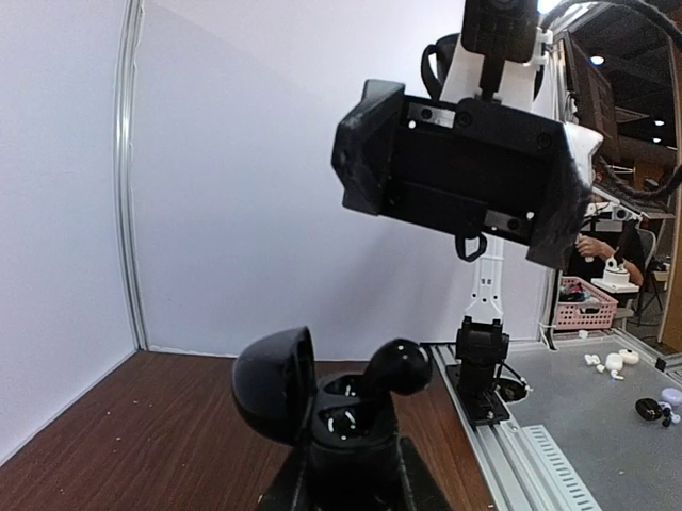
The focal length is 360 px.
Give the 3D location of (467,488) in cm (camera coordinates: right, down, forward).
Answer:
(14.8, 28.1, 37.9)

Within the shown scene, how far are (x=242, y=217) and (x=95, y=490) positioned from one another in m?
0.600

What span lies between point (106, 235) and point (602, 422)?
3.490ft

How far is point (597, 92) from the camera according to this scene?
603 mm

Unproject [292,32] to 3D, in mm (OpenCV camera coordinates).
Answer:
(-128, -521, 677)

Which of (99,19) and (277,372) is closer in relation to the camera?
(277,372)

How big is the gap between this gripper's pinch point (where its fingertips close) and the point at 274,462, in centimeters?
41.9

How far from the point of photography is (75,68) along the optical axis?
0.514 metres

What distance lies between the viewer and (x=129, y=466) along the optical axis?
1.265 ft

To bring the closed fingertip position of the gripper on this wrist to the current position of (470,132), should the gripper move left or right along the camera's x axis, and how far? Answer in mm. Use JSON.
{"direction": "right", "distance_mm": 56}

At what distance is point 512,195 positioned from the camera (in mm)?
164

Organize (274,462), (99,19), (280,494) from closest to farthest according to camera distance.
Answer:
(280,494) < (274,462) < (99,19)

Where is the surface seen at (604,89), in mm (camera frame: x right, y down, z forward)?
(617, -428, 647)

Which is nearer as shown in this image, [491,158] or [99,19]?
[491,158]

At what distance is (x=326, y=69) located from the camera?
69.3 cm

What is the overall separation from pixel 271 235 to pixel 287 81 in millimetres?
343

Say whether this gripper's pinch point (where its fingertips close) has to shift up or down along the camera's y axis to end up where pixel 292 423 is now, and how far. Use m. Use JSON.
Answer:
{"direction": "up", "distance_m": 0.017}

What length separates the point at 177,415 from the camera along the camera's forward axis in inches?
20.68

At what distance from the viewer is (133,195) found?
75.8cm

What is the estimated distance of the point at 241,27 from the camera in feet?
2.218

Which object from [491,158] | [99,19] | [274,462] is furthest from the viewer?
[99,19]

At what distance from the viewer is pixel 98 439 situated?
16.91 inches

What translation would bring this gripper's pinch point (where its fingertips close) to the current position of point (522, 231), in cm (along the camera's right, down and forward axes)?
(8.6, -7.1, 7.4)

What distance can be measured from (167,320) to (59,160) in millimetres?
467

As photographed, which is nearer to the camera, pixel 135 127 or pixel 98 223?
pixel 98 223

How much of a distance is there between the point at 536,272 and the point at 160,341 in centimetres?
95.0

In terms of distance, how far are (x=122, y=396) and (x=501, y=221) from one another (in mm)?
697
